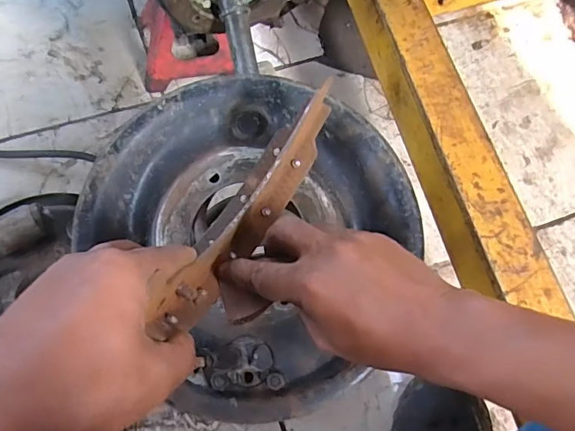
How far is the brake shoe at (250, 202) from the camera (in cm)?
33.7
